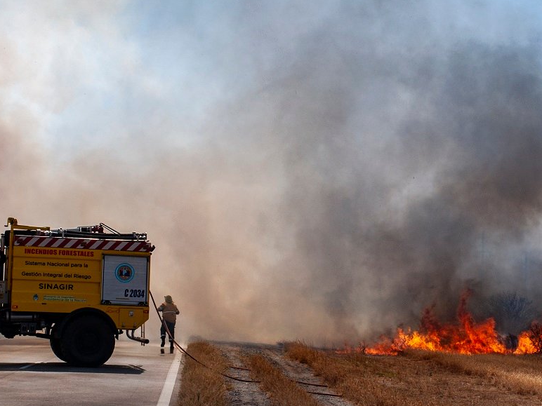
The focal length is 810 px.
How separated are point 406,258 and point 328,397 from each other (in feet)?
86.0

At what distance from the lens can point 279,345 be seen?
3279cm

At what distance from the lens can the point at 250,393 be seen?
15417 millimetres

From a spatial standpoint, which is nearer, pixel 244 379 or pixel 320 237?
pixel 244 379

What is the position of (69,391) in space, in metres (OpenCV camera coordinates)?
(-3.36, 3.16, 13.39)

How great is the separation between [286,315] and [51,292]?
86.7 feet

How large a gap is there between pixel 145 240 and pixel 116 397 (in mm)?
6672

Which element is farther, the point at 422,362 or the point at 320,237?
the point at 320,237

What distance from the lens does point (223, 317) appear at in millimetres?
43435

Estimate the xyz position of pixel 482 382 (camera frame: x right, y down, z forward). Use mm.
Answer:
(5502, 4677, 21089)

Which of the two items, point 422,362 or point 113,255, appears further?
point 422,362

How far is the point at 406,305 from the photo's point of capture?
4121 cm

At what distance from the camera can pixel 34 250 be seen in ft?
59.7

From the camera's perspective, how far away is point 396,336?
3915 cm

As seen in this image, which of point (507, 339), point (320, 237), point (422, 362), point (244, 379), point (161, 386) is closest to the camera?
point (161, 386)

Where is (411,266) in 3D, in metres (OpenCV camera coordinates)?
(7.30, 3.28, 42.00)

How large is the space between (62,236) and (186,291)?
85.4 ft

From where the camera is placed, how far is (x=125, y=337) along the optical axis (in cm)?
3807

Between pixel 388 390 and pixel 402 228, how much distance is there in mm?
25435

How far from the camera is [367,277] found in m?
43.1

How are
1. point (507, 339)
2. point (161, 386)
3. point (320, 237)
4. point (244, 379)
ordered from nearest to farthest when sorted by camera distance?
point (161, 386)
point (244, 379)
point (507, 339)
point (320, 237)

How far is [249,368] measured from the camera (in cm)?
2023

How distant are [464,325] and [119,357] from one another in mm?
21393
